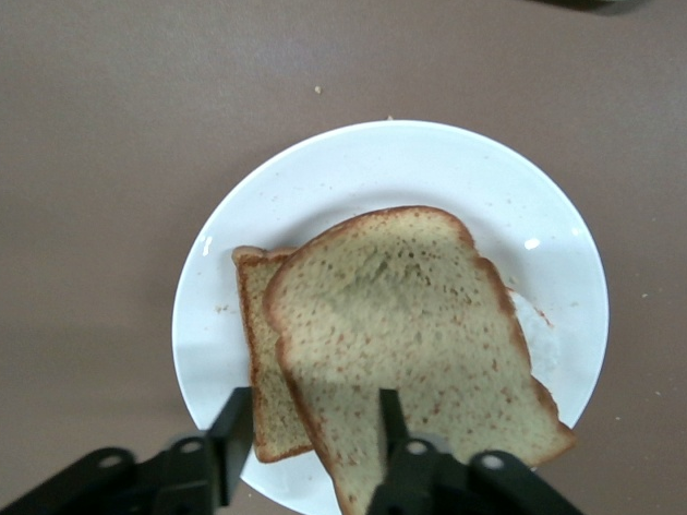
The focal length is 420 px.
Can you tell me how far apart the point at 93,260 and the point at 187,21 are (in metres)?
0.137

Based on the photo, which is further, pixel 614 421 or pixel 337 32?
pixel 614 421

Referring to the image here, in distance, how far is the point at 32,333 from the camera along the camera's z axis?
0.796 ft

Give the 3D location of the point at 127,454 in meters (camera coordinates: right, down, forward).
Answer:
(-0.058, 0.053, 0.112)

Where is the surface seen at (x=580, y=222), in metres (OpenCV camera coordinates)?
(0.117, -0.018, 0.207)

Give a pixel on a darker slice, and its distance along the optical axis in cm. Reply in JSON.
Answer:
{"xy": [267, 367], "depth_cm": 20.1}

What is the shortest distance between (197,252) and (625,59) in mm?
243

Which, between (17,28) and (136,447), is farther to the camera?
(136,447)

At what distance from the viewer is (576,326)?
22.5 cm

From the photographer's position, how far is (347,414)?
19.1 cm

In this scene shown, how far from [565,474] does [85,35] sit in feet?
1.260

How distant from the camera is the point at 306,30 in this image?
0.213 metres

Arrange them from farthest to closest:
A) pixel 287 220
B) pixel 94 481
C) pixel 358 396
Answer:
1. pixel 287 220
2. pixel 358 396
3. pixel 94 481

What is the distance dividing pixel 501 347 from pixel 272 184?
127 mm

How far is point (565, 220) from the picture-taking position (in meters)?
0.208

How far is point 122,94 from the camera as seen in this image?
0.216 m

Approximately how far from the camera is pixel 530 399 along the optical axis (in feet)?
0.620

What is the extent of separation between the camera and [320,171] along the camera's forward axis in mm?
203
